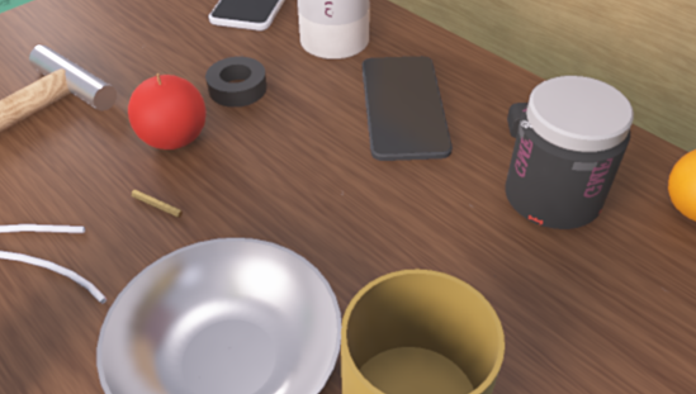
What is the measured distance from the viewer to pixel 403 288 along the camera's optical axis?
16.26 inches

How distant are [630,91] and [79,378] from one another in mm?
846

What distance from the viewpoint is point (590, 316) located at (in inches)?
19.13

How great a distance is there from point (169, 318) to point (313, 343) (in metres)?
0.11

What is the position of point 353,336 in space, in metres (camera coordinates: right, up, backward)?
(0.003, -0.086, -0.408)

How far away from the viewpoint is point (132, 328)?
45.3cm

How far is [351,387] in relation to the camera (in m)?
0.37

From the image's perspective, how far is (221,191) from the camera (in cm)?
57.7

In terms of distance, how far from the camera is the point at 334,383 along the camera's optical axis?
0.45 m

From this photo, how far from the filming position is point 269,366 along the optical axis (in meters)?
0.45

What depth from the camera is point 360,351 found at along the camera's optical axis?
0.44m

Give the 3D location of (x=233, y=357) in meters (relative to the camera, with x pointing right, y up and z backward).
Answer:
(-0.080, -0.112, -0.459)

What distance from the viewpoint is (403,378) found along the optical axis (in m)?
0.45

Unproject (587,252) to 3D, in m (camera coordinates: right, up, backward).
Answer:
(0.190, -0.045, -0.527)
